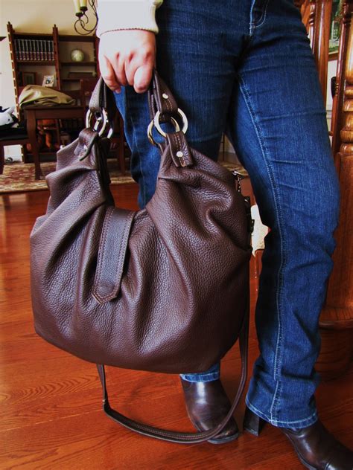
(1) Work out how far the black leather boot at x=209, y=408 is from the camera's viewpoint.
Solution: about 48.2 in
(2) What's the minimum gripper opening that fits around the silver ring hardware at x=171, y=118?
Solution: about 1.9 in
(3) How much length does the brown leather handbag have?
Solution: about 21.6 in
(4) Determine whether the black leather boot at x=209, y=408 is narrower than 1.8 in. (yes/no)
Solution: no
